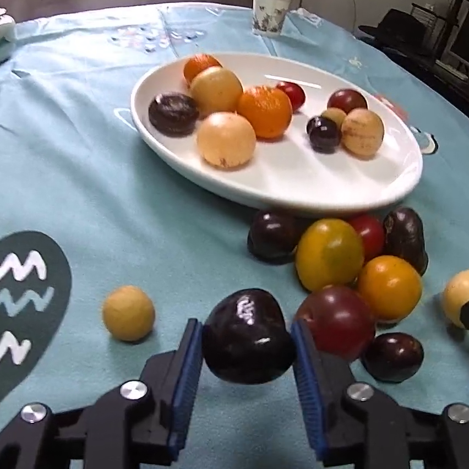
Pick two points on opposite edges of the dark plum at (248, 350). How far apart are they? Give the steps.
Physical span ≈ 3.3 cm
Endpoints: (227, 296), (262, 383)
Span in the image = √((262 - 227)² + (383 - 296)²) = 94 px
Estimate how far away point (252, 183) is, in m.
0.24
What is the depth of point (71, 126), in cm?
26.1
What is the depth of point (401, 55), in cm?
110.7
